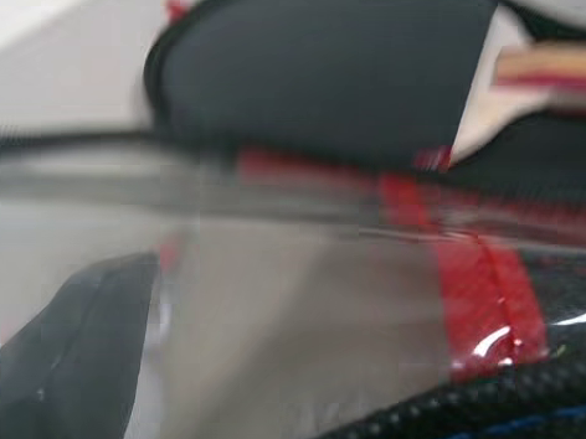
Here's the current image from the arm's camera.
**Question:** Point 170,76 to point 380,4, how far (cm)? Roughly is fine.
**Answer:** Close to 13 centimetres.

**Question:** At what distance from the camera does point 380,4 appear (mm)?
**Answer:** Somewhere near 281 millimetres.

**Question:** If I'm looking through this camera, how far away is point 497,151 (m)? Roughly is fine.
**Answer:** Approximately 0.18 metres.

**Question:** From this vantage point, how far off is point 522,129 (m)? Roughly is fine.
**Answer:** The depth is 0.20 metres.

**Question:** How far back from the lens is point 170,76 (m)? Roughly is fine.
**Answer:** Somewhere near 0.26 metres.

